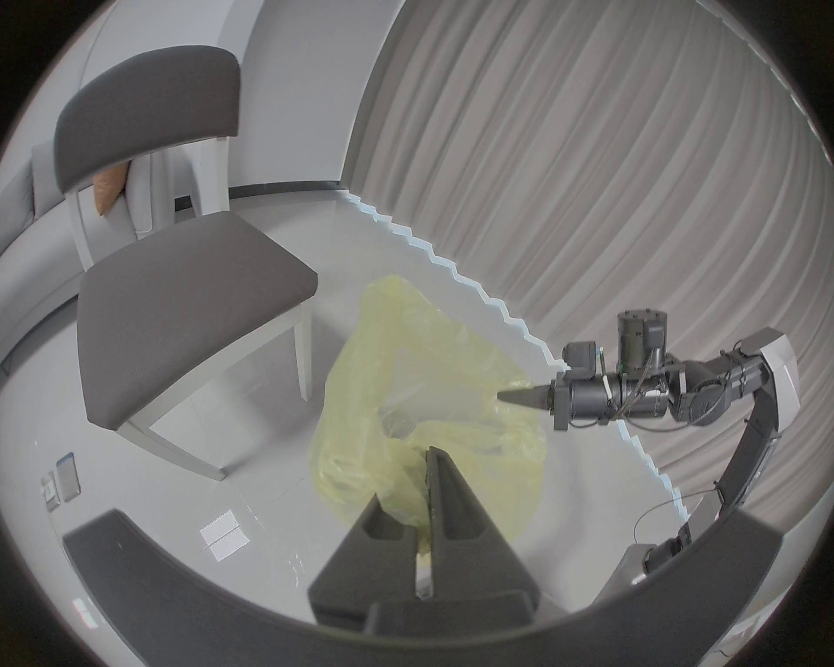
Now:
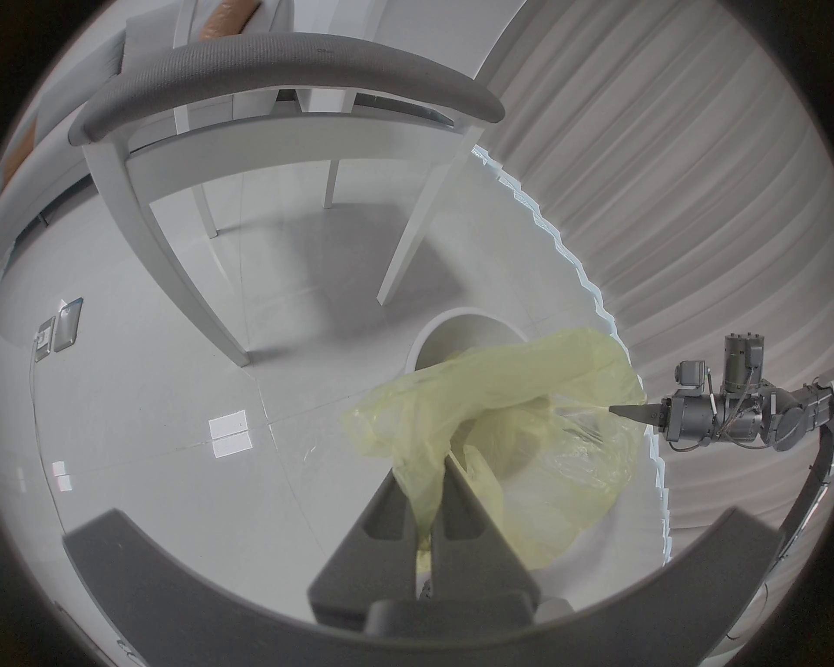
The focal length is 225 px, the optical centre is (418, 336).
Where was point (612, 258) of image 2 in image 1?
[504, 271]
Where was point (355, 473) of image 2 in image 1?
[327, 531]
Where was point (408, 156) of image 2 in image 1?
[270, 335]
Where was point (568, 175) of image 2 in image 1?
[447, 211]
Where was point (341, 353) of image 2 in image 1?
[287, 448]
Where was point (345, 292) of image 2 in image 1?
[277, 399]
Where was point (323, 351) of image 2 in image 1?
[275, 451]
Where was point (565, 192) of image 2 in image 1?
[448, 227]
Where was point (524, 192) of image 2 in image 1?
[415, 236]
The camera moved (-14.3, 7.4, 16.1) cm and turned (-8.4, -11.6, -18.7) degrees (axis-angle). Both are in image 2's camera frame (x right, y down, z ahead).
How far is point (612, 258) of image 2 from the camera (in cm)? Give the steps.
Match in image 1: (504, 271)
Lens distortion: too large to triangulate
Depth ≈ 92.4 cm
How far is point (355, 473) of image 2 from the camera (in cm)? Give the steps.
Match in image 1: (327, 531)
Lens distortion: too large to triangulate
Depth ≈ 37.4 cm
